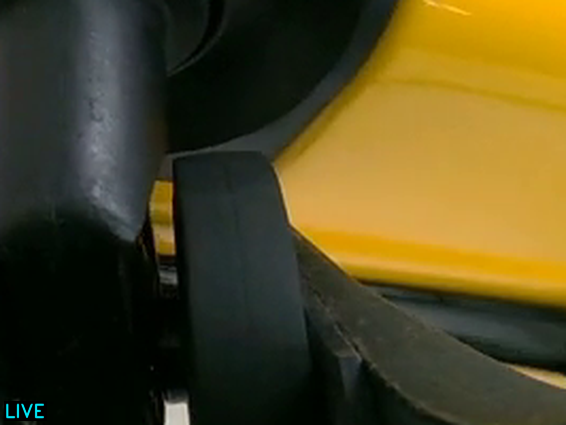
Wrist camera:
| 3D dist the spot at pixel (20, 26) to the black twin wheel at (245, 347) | 4.4 centimetres. |
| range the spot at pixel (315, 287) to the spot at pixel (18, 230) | 4.1 centimetres. |
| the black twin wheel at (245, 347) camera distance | 9.6 centimetres. |
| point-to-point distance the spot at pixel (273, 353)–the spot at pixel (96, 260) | 2.3 centimetres. |
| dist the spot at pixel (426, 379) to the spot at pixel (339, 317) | 2.0 centimetres. |
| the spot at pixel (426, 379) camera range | 8.2 centimetres. |
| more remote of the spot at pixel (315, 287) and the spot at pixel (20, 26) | The spot at pixel (315, 287). |
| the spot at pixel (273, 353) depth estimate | 9.8 centimetres. |
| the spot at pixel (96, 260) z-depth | 8.9 centimetres. |
